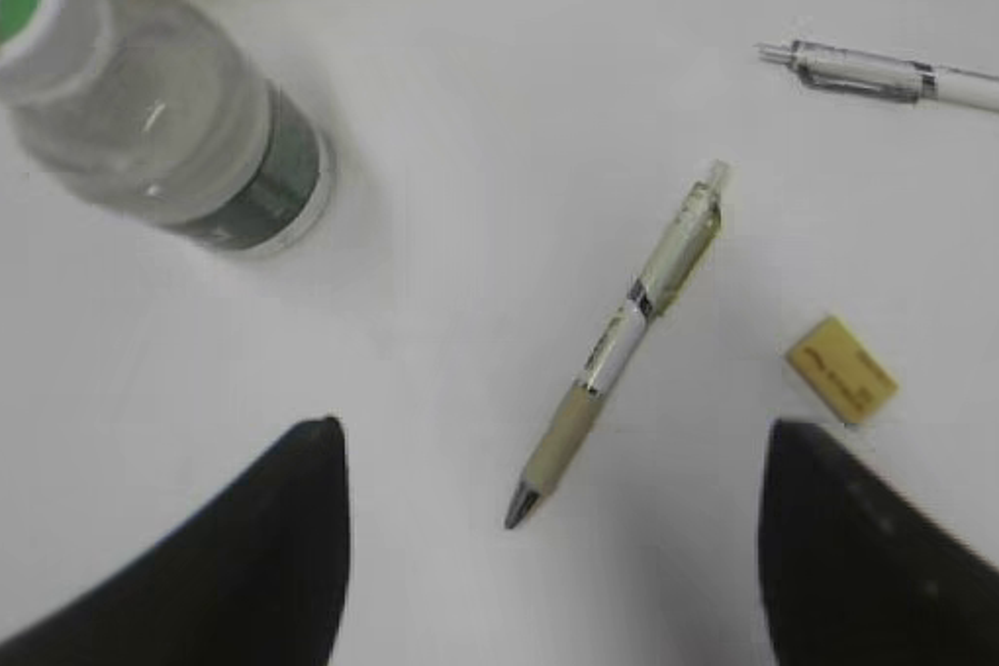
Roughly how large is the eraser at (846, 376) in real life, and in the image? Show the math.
True size ≈ 3.3 cm
Edge pixels: (809, 336), (877, 411)
Size in the image = √((877 − 809)² + (411 − 336)²) = 101 px
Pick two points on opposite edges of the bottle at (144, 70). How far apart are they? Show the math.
True size ≈ 5.6 cm
Edge pixels: (46, 169), (201, 14)
Size in the image = √((201 − 46)² + (169 − 14)²) = 219 px
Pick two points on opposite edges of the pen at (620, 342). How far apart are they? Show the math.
True size ≈ 14.8 cm
Edge pixels: (506, 525), (727, 174)
Size in the image = √((727 − 506)² + (525 − 174)²) = 415 px
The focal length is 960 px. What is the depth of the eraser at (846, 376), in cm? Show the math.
Distance from the camera = focal length × true size / size in the image = 960 × 3.3 / 101 = 31.4 cm
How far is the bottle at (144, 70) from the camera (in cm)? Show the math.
Distance from the camera = focal length × true size / size in the image = 960 × 5.6 / 219 = 24.5 cm
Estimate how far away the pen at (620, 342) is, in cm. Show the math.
Distance from the camera = focal length × true size / size in the image = 960 × 14.8 / 415 = 34.2 cm
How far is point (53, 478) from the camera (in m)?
0.35
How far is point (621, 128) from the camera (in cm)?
36.1
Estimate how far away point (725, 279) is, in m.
0.35
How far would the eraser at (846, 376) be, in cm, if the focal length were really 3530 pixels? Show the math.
Distance from the camera = focal length × true size / size in the image = 3530 × 3.3 / 101 = 115.3 cm
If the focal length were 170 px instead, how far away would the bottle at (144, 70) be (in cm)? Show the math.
Distance from the camera = focal length × true size / size in the image = 170 × 5.6 / 219 = 4.3 cm
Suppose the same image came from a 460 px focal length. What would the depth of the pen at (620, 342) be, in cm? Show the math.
Distance from the camera = focal length × true size / size in the image = 460 × 14.8 / 415 = 16.4 cm
